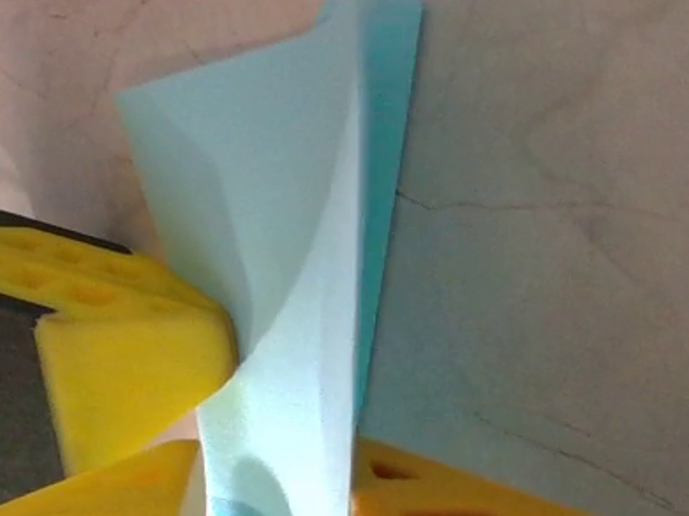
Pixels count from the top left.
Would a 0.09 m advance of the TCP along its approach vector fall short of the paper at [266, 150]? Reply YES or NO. NO.
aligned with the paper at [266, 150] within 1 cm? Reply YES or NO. NO.
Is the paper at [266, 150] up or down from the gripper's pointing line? Up.
